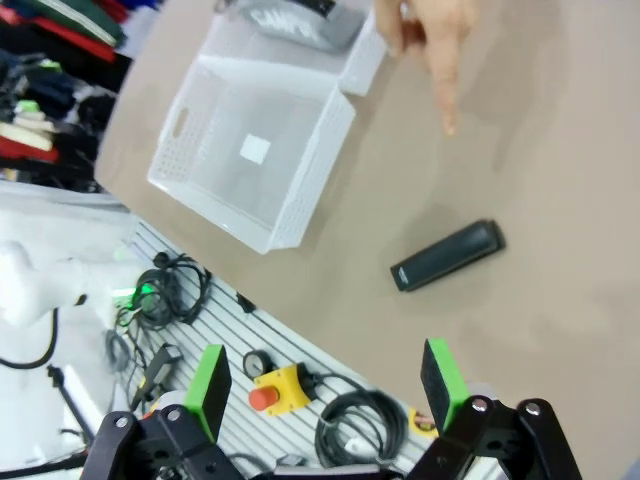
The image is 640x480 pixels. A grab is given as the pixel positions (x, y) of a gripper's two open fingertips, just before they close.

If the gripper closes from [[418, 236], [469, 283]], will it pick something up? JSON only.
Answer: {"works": true}

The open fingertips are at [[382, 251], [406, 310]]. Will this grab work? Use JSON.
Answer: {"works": false, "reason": "off_balance"}

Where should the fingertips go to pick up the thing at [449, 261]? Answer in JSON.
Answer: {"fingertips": [[435, 235], [455, 281]]}

